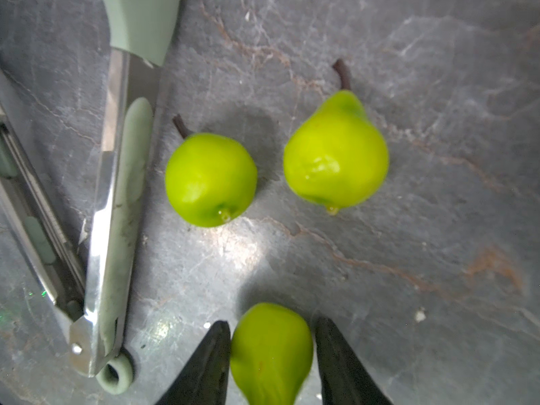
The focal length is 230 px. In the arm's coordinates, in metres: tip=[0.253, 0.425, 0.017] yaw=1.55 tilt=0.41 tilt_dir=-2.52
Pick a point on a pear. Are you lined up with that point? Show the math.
Pear: pixel (336, 154)
Where the gripper would land: (274, 331)
Gap right in the image ≈ 0.023 m
Gap up in the image ≈ 0.066 m
Image right, in the arm's axes = (cos(yaw), sin(yaw)) = (cos(1.55), sin(1.55)) = (0.021, 1.000)
Image up, in the arm's axes = (-sin(yaw), cos(yaw)) = (-1.000, 0.021)
Move = gap right × image right + gap up × image up = 0.023 × (0.021, 1.000) + 0.066 × (-1.000, 0.021) = (-0.066, 0.024) m
Goal = tip + move = (0.253, 0.425) + (-0.066, 0.024) = (0.187, 0.449) m
Distance to move = √((-0.066)² + 0.024²) = 0.070 m
Lined up (within 0.02 m)? 0.070 ≥ 0.02, so no
